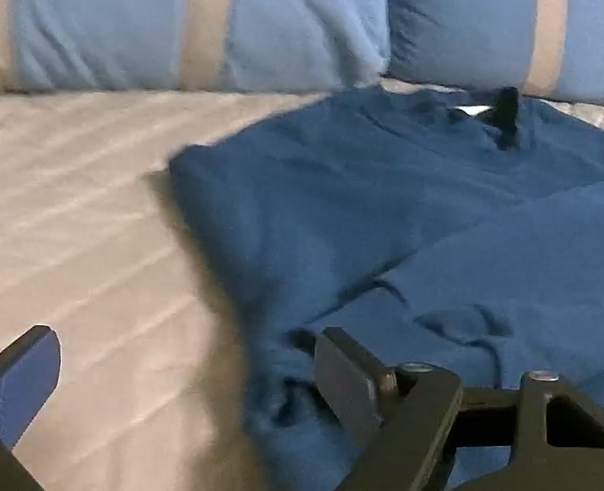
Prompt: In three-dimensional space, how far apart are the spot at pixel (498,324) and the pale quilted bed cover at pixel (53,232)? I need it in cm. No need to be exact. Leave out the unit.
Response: 28

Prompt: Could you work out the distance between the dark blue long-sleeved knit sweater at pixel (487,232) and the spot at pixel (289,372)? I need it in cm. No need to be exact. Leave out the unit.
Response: 18

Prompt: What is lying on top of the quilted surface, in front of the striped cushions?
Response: A dark blue garment

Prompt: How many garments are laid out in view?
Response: One

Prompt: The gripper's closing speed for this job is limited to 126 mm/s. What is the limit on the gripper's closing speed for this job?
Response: The gripper's closing speed is limited to 126 mm/s.

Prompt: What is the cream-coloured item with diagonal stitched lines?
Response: A quilted bed cover

